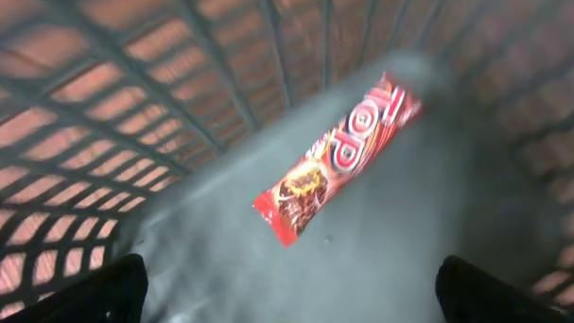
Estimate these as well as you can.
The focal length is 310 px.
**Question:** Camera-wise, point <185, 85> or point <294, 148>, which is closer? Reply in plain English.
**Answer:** Point <185, 85> is closest.

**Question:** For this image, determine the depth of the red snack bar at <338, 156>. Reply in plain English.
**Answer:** It's 10.6 inches away.

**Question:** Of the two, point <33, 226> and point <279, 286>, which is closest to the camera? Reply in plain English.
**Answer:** Closer: point <33, 226>

